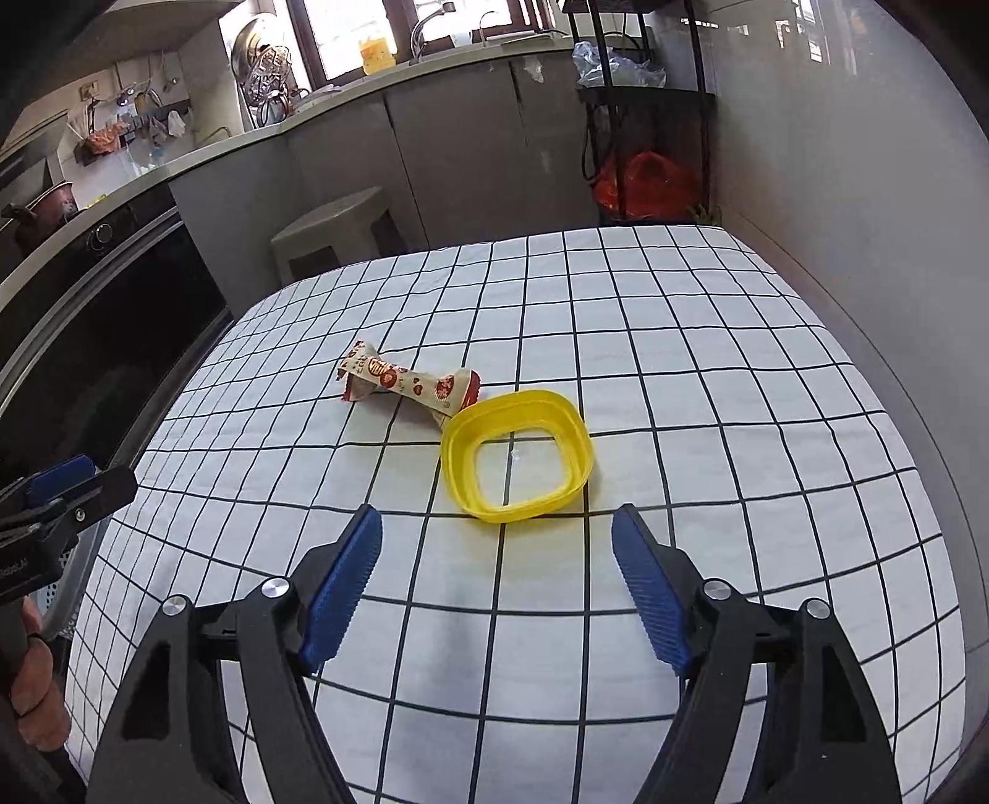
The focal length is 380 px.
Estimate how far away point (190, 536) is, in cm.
20.1
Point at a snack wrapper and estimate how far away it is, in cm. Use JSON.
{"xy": [444, 394], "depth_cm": 20.1}
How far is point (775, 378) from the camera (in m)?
0.192
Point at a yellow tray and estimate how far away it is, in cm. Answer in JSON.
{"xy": [517, 411], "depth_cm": 20.6}
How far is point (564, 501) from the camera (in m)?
0.167
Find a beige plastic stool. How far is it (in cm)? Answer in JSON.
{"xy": [348, 230], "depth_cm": 74.3}
